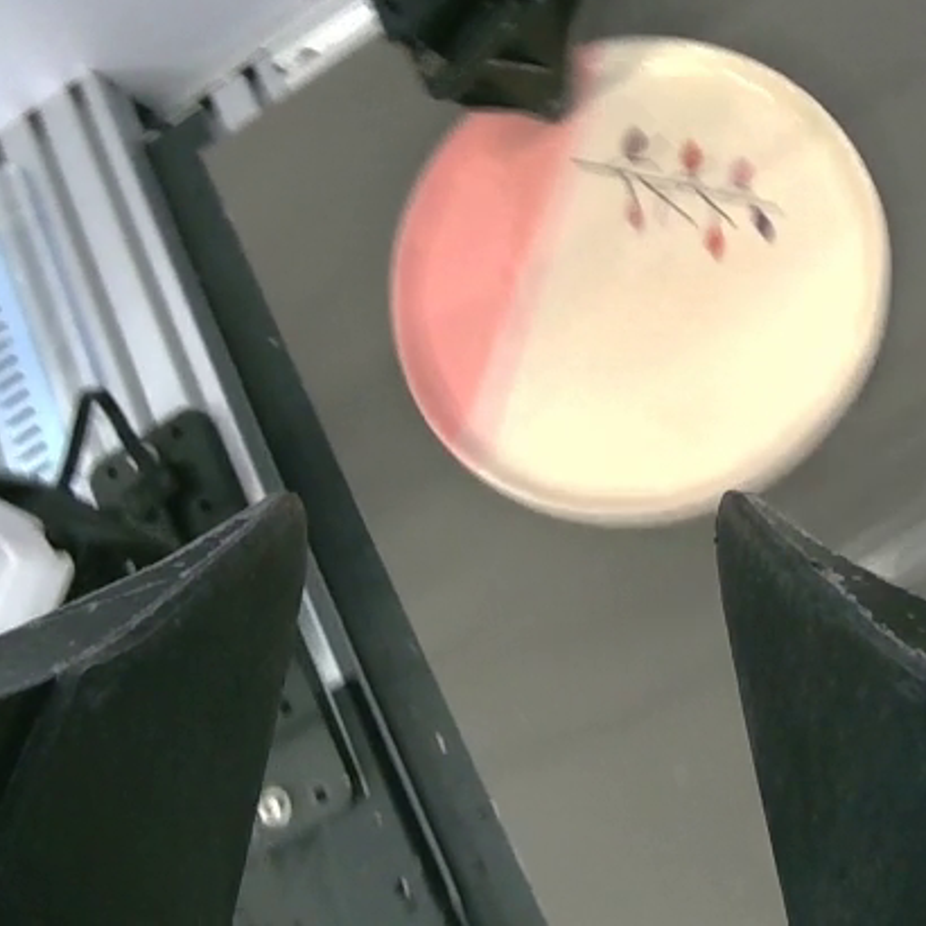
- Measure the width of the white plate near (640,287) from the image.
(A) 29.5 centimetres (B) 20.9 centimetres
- B
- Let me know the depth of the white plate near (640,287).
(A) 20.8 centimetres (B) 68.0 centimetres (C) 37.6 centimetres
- C
